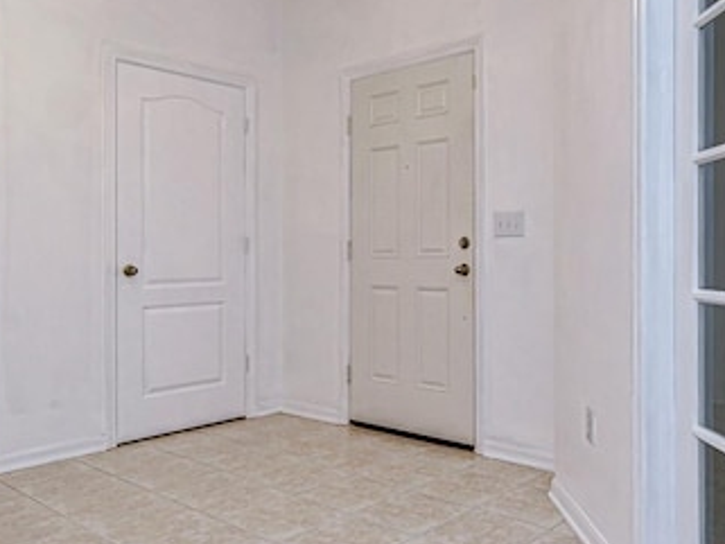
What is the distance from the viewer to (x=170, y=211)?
4.09 metres

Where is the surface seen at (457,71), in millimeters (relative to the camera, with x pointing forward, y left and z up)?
(3561, -518, 1081)

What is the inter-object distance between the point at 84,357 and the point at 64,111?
1.27 m

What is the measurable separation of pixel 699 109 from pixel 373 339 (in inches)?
104

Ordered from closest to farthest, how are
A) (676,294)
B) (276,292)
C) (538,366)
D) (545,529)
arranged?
(676,294) → (545,529) → (538,366) → (276,292)

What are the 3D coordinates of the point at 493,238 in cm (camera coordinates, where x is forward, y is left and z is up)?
(341, -68, 18)

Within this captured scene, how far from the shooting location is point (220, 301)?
433 cm

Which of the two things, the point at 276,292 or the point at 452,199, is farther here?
the point at 276,292

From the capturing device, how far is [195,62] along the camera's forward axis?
415 centimetres

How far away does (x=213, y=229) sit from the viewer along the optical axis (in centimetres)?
428

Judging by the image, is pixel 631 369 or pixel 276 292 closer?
pixel 631 369

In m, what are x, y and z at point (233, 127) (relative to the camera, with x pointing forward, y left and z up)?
(4.35, 0.78, 0.91)

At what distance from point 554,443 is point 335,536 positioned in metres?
1.05

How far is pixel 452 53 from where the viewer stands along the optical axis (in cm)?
357

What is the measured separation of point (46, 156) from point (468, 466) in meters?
2.60

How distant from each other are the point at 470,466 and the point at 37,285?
231 cm

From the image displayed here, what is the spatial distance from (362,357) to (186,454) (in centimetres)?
107

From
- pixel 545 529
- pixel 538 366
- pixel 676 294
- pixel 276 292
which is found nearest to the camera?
pixel 676 294

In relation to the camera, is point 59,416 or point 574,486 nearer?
point 574,486

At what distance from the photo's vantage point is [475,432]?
11.6 feet

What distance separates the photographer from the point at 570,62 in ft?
8.29

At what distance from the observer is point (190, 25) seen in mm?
4135

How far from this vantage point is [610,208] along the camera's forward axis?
206cm
